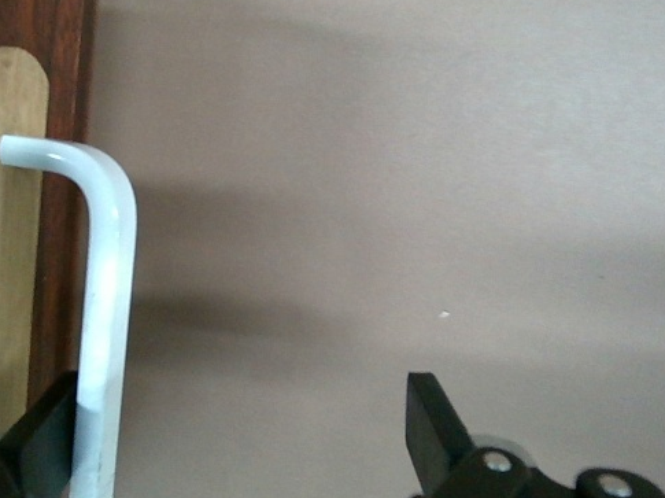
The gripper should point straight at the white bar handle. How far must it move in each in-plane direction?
You'd go 33 millimeters to the left and 67 millimeters up.
